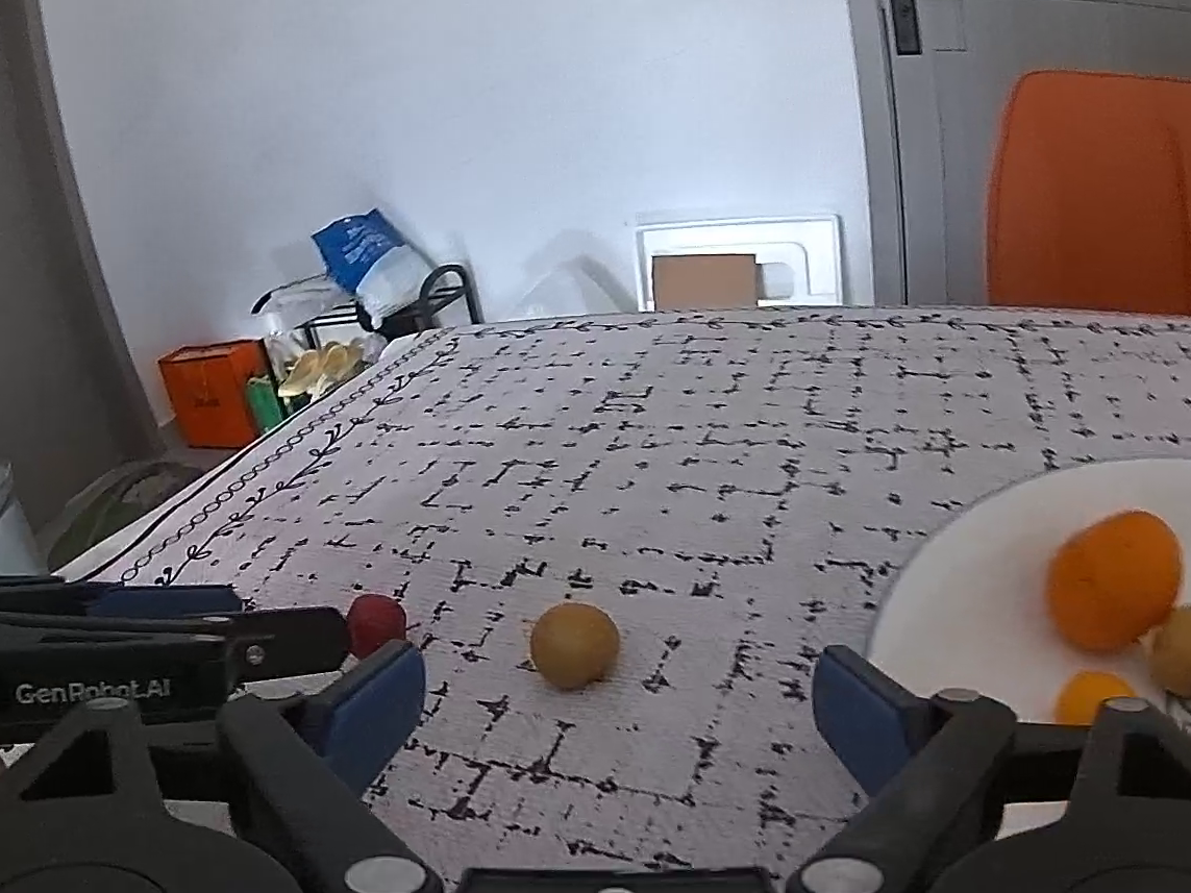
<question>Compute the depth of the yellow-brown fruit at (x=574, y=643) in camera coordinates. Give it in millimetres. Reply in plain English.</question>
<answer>The depth is 228 mm.</answer>
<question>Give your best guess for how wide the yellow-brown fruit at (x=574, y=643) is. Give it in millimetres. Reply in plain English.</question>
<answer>I'd estimate 28 mm.</answer>
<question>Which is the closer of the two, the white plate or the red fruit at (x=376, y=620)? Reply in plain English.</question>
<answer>The white plate is the nearer one.</answer>
